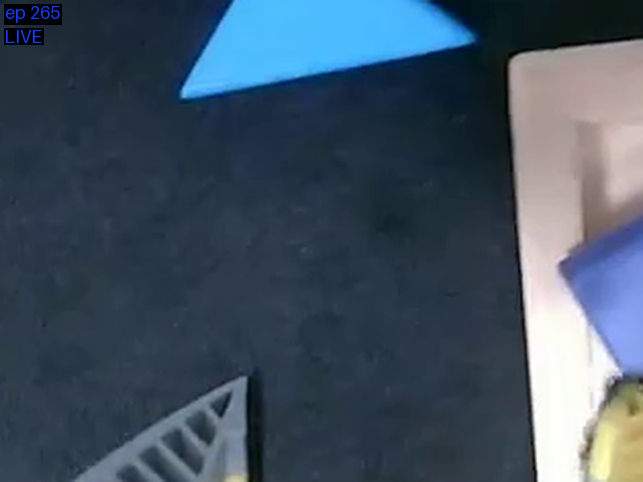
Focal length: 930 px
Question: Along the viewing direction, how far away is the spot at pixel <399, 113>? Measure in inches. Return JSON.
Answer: {"value_in": 5.6}

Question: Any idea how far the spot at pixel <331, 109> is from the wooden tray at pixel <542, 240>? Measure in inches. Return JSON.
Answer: {"value_in": 1.5}

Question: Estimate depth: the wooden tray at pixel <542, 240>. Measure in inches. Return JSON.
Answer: {"value_in": 5.6}

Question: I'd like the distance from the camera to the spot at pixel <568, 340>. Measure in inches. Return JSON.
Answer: {"value_in": 5.8}

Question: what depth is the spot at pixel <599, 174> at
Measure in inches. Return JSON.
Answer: {"value_in": 5.4}

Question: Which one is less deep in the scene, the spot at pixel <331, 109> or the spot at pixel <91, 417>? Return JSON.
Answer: {"value": "spot at pixel <331, 109>"}

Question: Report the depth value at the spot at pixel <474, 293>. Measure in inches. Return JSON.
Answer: {"value_in": 5.8}

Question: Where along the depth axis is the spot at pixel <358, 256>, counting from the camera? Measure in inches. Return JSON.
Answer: {"value_in": 6.0}

